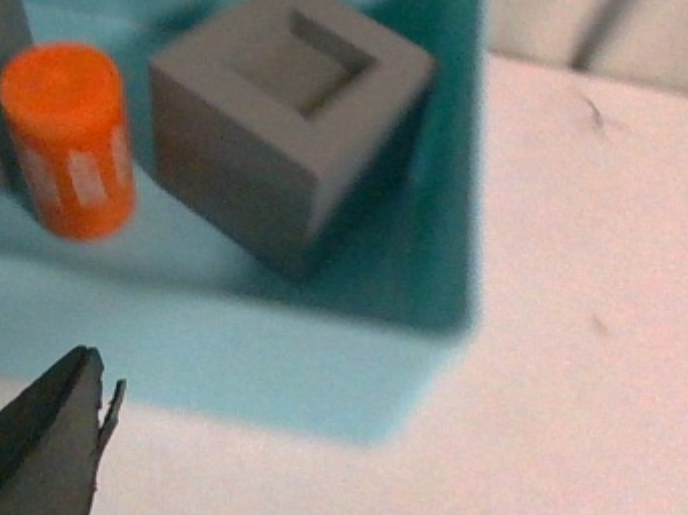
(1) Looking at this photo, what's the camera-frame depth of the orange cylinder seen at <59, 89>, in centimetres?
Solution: About 30.9 centimetres.
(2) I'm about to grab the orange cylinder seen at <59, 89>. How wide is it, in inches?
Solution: About 1.7 inches.
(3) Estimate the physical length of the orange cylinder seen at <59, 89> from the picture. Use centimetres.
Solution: About 8.8 centimetres.
